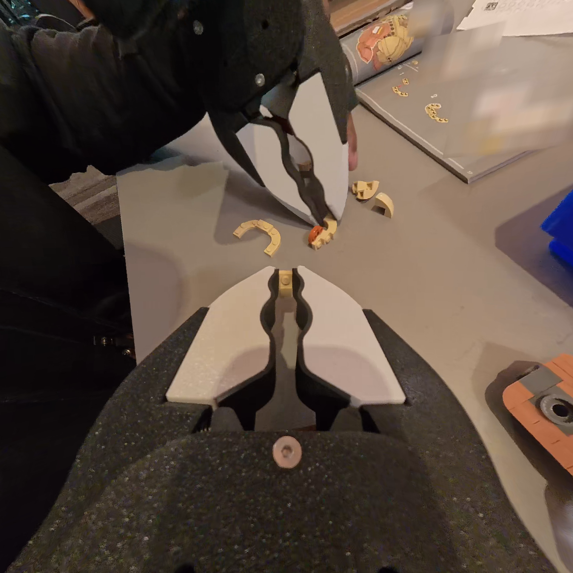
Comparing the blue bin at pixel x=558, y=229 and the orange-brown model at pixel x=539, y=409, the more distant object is the blue bin.
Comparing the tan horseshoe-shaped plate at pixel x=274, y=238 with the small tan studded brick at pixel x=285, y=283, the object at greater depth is the tan horseshoe-shaped plate.
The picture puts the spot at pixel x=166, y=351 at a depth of eight centimetres.
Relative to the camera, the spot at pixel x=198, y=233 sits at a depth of twenty-four centimetres.
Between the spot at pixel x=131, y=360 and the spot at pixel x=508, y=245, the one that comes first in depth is the spot at pixel x=508, y=245.
